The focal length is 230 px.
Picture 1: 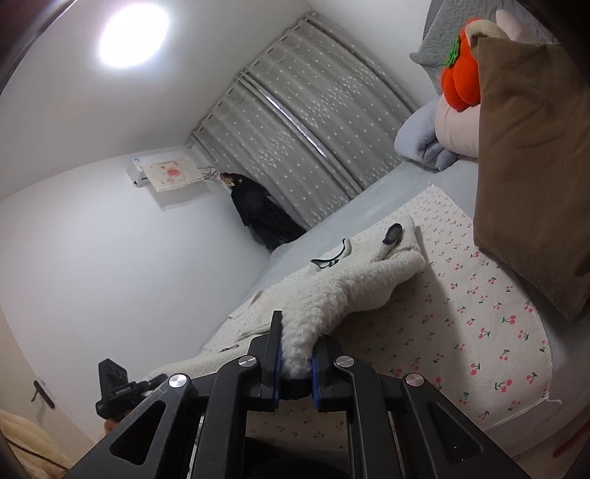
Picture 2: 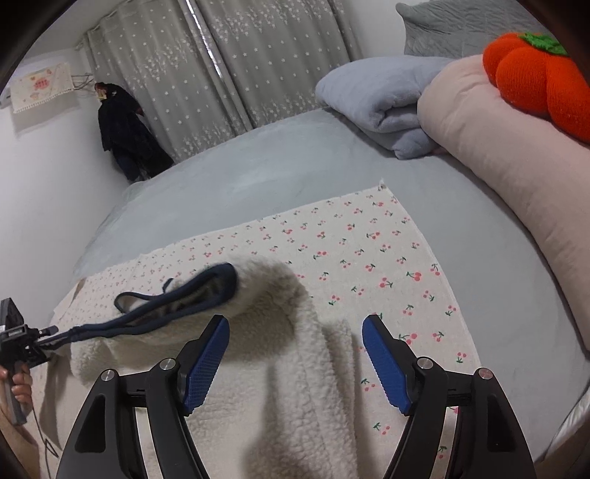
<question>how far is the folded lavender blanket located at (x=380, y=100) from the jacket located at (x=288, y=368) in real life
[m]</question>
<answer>Roughly 0.55 m.</answer>
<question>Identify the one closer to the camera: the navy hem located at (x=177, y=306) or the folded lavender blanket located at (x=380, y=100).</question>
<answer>The closer one is the navy hem.</answer>
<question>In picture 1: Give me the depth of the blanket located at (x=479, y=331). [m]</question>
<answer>Maybe 0.19 m.</answer>
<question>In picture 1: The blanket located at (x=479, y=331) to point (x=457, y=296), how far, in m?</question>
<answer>Roughly 0.08 m.</answer>
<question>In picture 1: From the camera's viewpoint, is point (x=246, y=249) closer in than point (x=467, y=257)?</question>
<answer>No.</answer>
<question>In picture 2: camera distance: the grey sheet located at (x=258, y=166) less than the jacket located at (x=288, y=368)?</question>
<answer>No.</answer>
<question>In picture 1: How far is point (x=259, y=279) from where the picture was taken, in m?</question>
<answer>That's 1.62 m.</answer>
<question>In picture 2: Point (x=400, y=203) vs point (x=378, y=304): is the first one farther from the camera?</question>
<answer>Yes.</answer>
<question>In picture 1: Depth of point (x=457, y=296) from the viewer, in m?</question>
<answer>It's 0.26 m away.</answer>
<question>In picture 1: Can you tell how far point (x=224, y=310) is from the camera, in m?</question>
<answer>Maybe 2.06 m.</answer>
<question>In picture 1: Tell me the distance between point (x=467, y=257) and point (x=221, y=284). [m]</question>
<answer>2.18 m</answer>
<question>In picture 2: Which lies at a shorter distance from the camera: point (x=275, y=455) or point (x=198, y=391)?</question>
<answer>Point (x=198, y=391) is closer to the camera.</answer>
